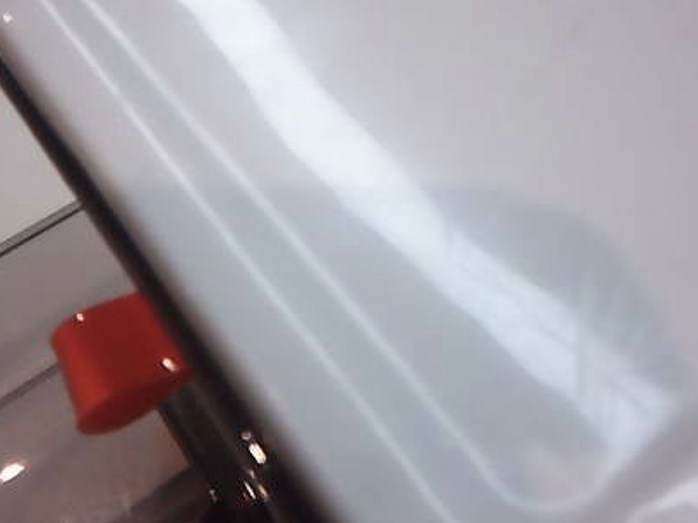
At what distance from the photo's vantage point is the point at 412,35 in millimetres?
100

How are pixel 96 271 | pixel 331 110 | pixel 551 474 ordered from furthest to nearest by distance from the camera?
pixel 96 271 → pixel 331 110 → pixel 551 474

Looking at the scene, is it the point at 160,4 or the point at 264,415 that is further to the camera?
the point at 160,4

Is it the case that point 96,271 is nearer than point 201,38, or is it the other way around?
point 201,38

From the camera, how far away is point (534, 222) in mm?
85

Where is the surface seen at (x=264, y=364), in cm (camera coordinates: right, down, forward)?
(-0.8, 1.0, 7.3)

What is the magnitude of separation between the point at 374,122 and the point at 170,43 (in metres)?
0.03

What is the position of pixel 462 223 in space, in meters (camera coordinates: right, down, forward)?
(0.012, -0.004, 0.084)

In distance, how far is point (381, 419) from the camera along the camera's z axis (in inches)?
2.80

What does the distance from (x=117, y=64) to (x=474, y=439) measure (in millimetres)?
61

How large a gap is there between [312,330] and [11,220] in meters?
0.25

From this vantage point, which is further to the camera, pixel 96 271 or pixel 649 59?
pixel 96 271

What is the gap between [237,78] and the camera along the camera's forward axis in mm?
94

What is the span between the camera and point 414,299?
0.258 ft

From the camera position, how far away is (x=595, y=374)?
0.251ft

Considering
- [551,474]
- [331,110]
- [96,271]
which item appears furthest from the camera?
[96,271]

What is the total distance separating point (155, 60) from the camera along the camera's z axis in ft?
0.31

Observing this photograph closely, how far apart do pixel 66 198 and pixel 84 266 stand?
0.115 ft

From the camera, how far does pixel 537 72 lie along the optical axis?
9.7 cm

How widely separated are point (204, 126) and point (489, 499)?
0.05 meters

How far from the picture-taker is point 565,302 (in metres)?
0.08

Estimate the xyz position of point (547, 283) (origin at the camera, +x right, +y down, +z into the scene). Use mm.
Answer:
(20, 2, 81)

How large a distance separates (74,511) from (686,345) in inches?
7.91
